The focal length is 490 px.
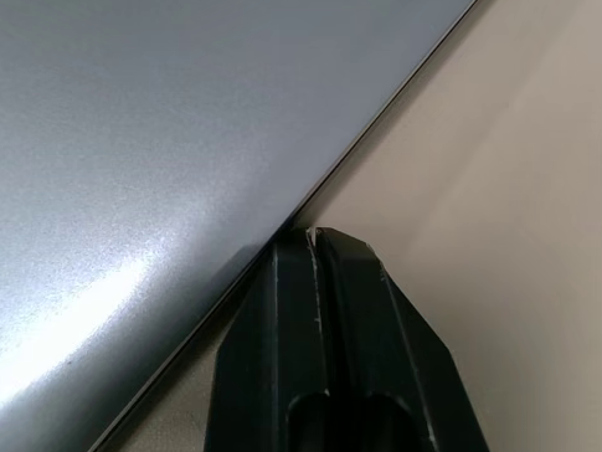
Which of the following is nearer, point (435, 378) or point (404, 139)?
point (435, 378)

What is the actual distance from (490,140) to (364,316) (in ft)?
0.230

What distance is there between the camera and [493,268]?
0.361 feet

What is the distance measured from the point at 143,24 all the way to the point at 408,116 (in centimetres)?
6.0

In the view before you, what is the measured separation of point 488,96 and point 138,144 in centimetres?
8.4

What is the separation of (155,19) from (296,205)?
1.84 inches

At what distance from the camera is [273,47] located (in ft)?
0.313

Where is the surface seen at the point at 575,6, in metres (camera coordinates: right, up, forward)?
(0.075, 0.060, 0.134)

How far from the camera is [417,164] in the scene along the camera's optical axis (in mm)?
110

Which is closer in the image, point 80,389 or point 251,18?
point 80,389

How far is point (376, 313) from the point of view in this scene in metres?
0.069

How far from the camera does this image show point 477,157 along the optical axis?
0.380 feet

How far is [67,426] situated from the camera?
0.236 ft

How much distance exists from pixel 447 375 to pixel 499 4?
0.338ft

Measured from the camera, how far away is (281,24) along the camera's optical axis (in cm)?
9.7

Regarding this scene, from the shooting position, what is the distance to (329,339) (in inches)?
2.65

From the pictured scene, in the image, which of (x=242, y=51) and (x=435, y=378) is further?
(x=242, y=51)

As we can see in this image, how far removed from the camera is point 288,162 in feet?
0.292

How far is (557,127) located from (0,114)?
0.125 m

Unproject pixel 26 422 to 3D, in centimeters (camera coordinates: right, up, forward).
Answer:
(-4.1, -2.9, 7.1)

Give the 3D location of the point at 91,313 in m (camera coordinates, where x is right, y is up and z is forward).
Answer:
(-0.034, -0.014, 0.077)
